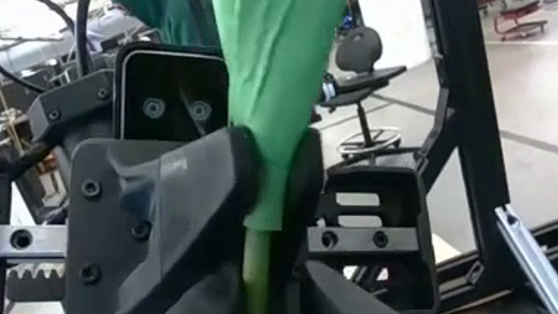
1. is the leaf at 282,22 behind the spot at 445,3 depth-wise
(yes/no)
no
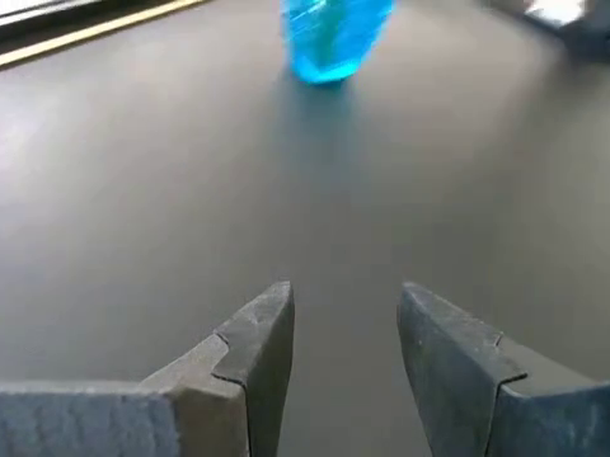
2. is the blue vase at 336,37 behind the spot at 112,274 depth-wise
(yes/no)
yes
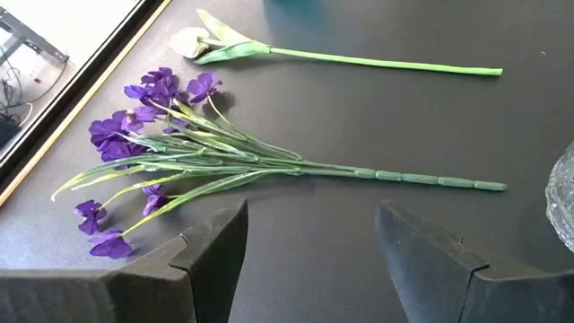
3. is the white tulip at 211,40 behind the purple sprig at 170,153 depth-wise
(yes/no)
yes
